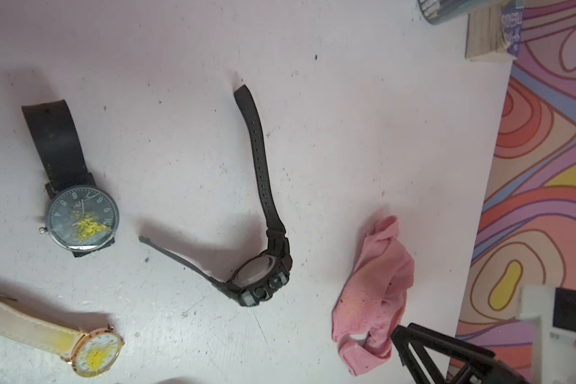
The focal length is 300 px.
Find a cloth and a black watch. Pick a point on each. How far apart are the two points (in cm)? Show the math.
Cloth: at (369, 310), depth ≈ 36.2 cm
Black watch: at (80, 227), depth ≈ 18.4 cm
Gap in the image plane ≈ 26.4 cm
Depth gap = 36.2 − 18.4 = 17.8 cm
Distance = √(gap in the image plane² + depth gap²) = √(26.4² + 17.8²) = 31.8 cm
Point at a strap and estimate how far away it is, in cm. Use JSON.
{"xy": [47, 118], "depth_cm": 15.2}
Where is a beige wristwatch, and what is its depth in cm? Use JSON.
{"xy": [89, 351], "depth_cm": 19.6}
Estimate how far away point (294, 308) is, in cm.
31.7
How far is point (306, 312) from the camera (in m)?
0.329
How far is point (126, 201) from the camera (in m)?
0.207
